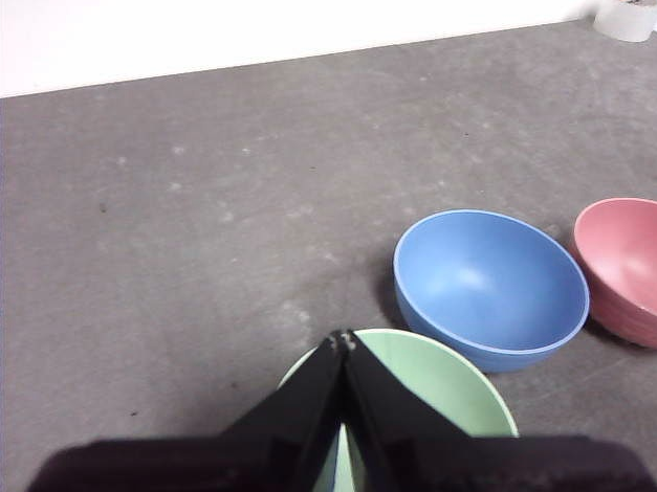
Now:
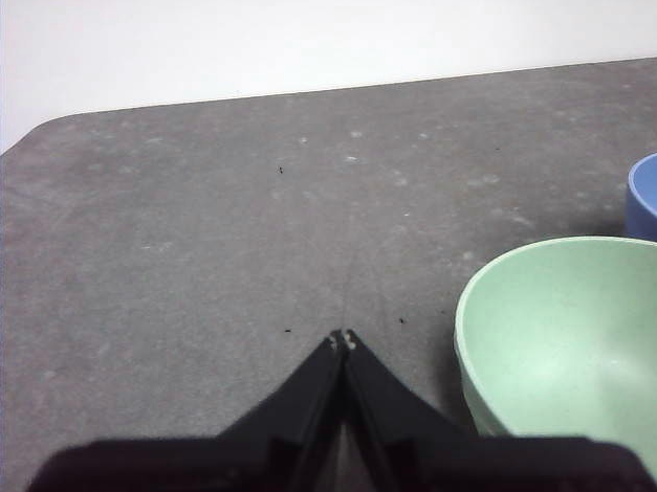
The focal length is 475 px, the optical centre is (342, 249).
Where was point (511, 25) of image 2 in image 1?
[323, 12]
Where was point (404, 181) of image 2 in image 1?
[230, 216]
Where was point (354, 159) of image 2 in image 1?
[179, 187]
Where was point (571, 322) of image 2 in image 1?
hidden
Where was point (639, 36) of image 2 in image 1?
[436, 18]
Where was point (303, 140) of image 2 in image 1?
[122, 161]
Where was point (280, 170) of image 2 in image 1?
[102, 208]
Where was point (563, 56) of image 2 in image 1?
[372, 38]
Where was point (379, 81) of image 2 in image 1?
[198, 67]
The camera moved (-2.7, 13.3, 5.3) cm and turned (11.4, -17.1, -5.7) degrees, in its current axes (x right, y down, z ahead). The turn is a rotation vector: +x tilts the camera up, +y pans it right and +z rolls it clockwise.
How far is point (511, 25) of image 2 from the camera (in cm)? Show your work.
Same point in image 1: (323, 12)
Lens distortion: small
Without the rotation = (323, 12) rotated by (-11.4, 17.1, 5.7) degrees = (482, 121)
Parallax in y = 121 − 25 = 96 px
Pixels from centre = 121 − 249 = -128 px
Depth = (focal length × move down − pixels from centre × move ahead) ÷ parallax = (475 × 13.3 − (-128) × 5.3) ÷ 96 = (6317.5 − (-678.4)) ÷ 96 = 6995.9 ÷ 96 = 72.9 cm
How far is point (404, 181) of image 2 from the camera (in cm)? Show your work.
Same point in image 1: (230, 216)
Lens distortion: small
Without the rotation = (230, 216) rotated by (-11.4, 17.1, 5.7) degrees = (373, 307)
Parallax in y = 307 − 181 = 126 px
Pixels from centre = 307 − 249 = 58 px
Depth = (focal length × move down − pixels from centre × move ahead) ÷ parallax = (475 × 13.3 − 58 × 5.3) ÷ 126 = (6317.5 − 307.4) ÷ 126 = 6010.1 ÷ 126 = 47.7 cm
